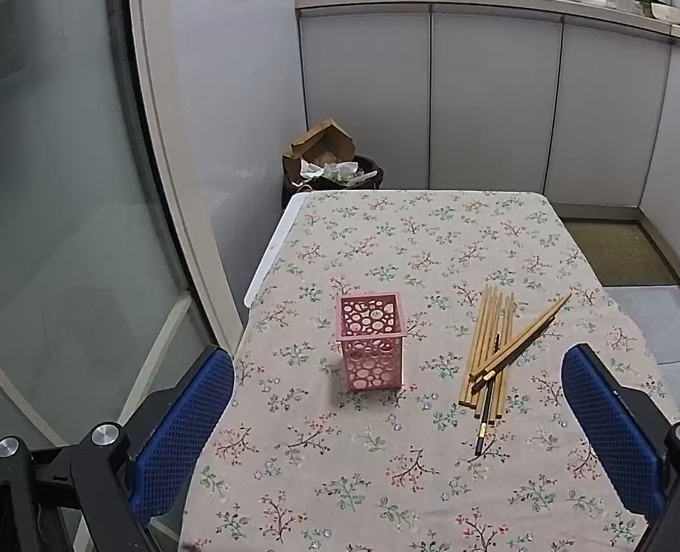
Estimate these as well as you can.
camera-nearest of the surface at <148, 353> and the surface at <94, 156> = surface at <94, 156>
less depth (the surface at <311, 299> vs the surface at <586, 80>) = surface at <311, 299>
Euclidean distance the surface at <550, 368> to the surface at <586, 80> (mm) = 993
the surface at <430, 515> distance from viewpoint (mm) = 359
Euclidean the surface at <148, 353>–the surface at <430, 515> (mm) = 336
the surface at <550, 368> range from camera (mm) = 485
